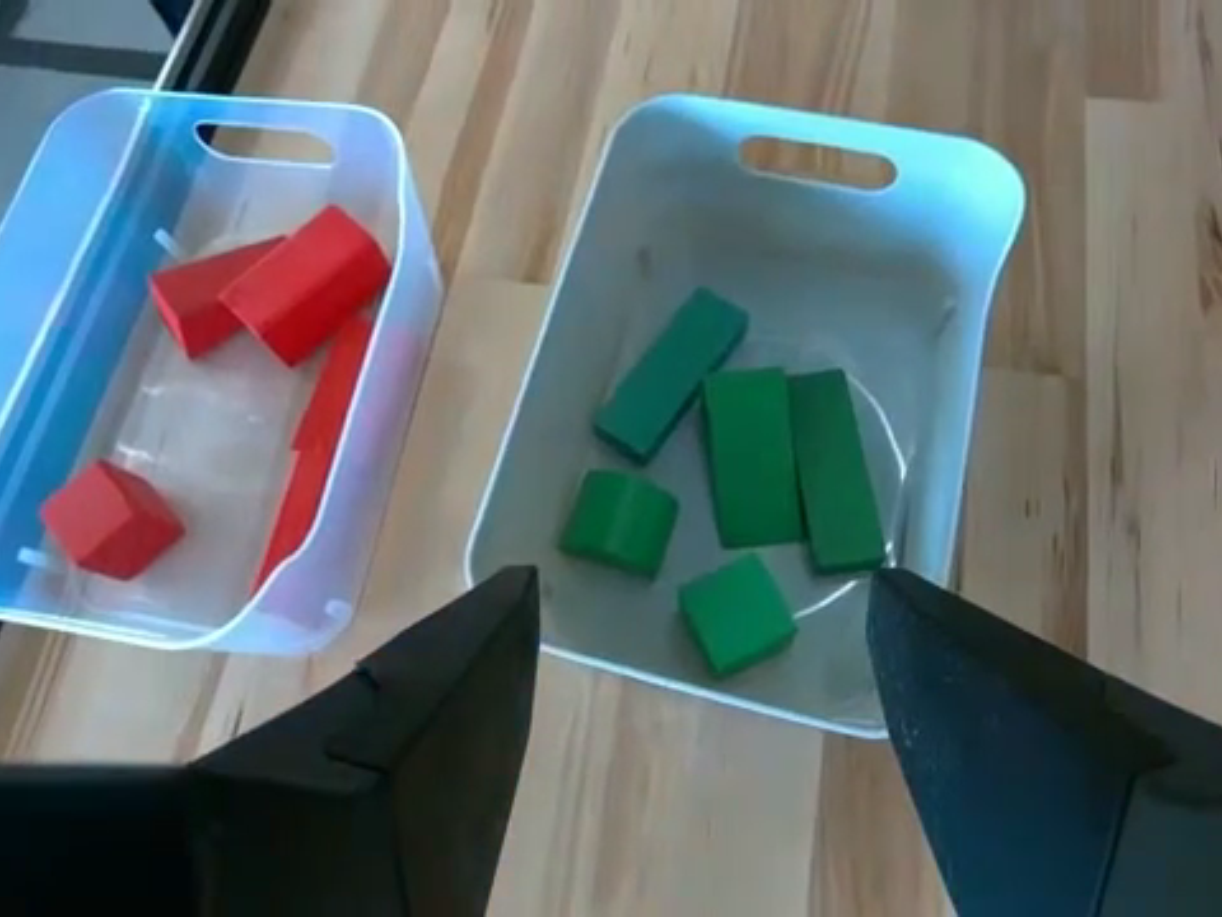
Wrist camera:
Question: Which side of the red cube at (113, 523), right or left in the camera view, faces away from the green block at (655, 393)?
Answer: left

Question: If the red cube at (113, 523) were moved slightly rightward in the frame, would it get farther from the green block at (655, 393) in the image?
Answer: no

